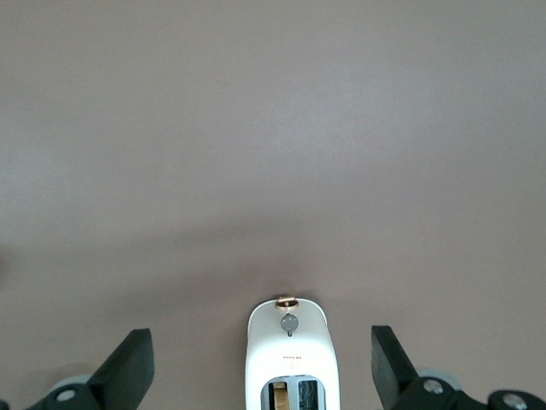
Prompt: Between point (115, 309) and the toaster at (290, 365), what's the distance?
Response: 34.5 centimetres

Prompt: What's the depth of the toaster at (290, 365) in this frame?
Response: 50.9 centimetres

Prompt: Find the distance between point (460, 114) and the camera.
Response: 61.4 centimetres

